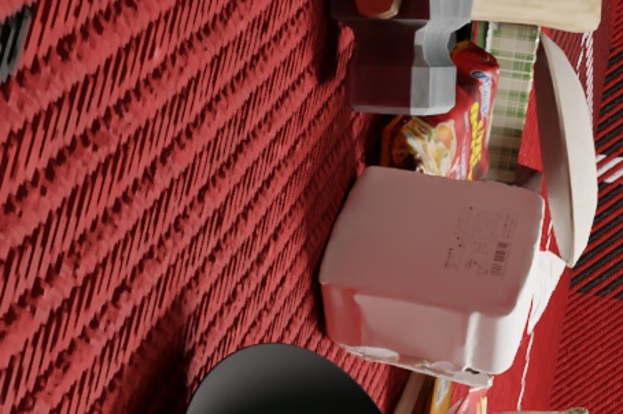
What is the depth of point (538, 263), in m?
1.071
